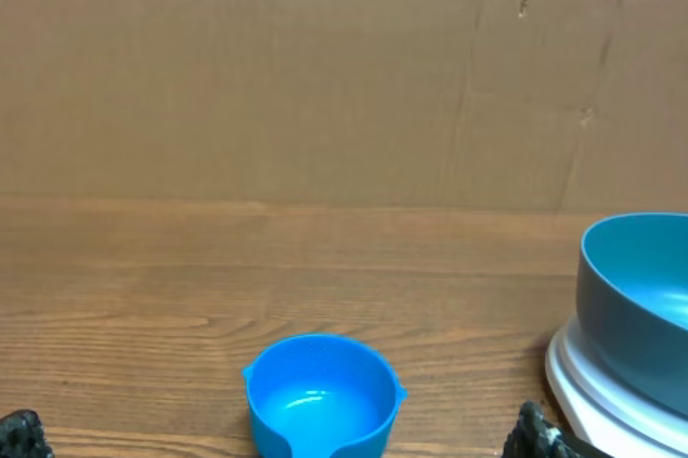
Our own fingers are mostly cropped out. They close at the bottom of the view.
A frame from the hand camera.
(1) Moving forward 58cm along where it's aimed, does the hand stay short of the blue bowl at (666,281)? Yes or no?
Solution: No.
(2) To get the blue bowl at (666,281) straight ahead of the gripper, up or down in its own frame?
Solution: down
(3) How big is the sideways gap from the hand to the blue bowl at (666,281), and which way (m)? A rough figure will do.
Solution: right by 0.28
